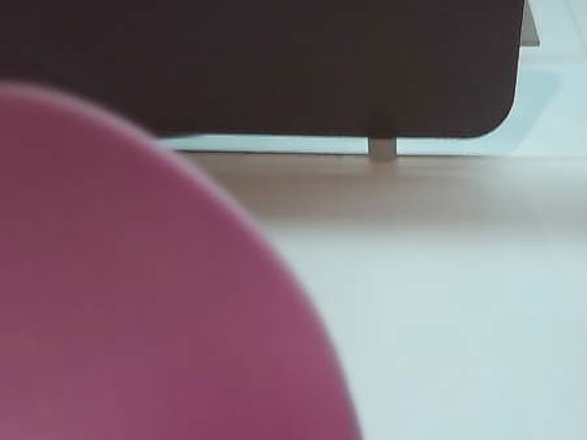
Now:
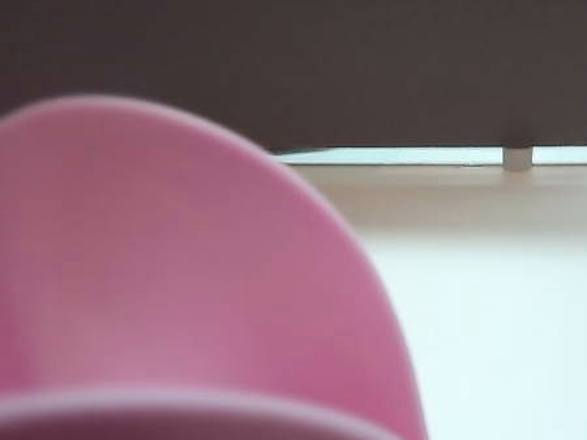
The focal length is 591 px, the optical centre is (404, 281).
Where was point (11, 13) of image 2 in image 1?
out of view
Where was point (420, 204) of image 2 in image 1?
[286, 192]
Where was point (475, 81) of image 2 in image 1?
[336, 73]
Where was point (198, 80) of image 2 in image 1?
[52, 62]
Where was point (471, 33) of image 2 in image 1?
[328, 25]
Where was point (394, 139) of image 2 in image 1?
[261, 127]
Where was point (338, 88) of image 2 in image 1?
[200, 74]
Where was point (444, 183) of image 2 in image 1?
[311, 172]
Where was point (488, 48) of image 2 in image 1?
[346, 41]
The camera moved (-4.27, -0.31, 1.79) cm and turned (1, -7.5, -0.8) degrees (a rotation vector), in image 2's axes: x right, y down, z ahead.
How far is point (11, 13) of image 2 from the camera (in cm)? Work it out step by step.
In image 1: out of view, so can't triangulate
Estimated depth ≈ 46.4 cm
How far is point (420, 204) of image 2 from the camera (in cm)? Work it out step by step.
In image 1: (286, 192)
Lens distortion: small
Corrected for the turn = (286, 192) rotated by (-1, 7.5, 0.8) degrees = (366, 203)
Parallax in x = 366 − 420 = -54 px
Pixels from centre = 366 − 404 = -38 px
Depth = (focal length × move right − pixels from centre × move ahead) / parallax = (591 × (-4.27) − (-38) × 1.79) / (-54) = (-2523.57 − (-68.02)) / (-54) = -2455.55 / (-54) = 45.5 cm
